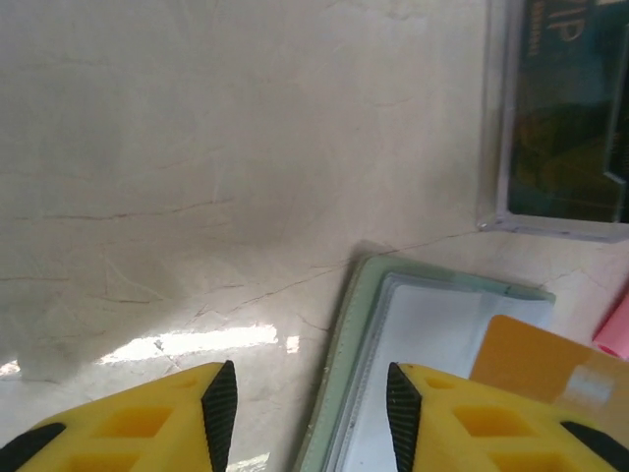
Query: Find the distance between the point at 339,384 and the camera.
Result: around 0.142 m
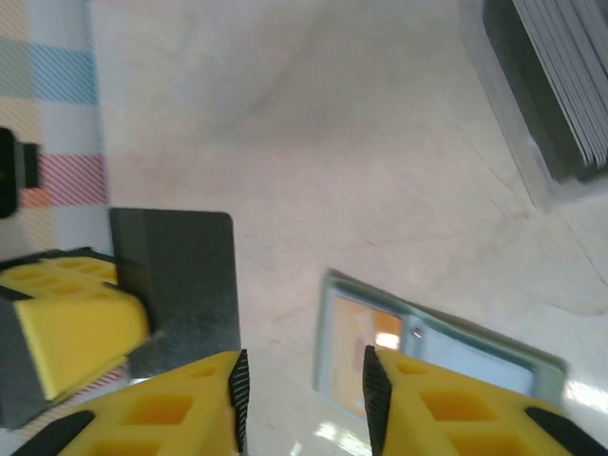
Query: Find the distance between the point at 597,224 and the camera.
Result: around 0.167 m
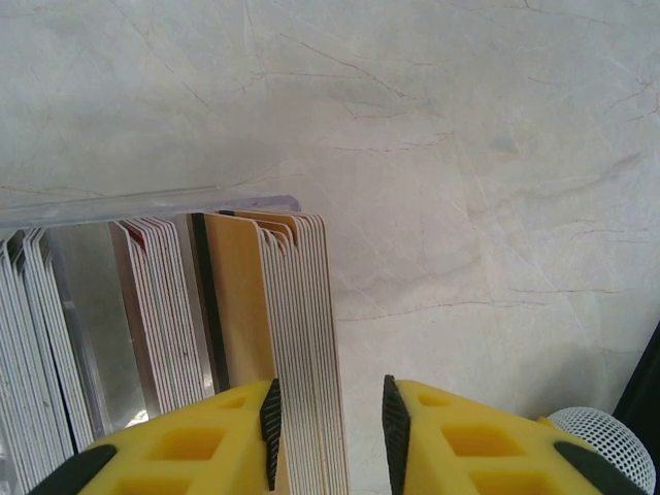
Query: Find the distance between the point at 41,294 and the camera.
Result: around 0.106 m
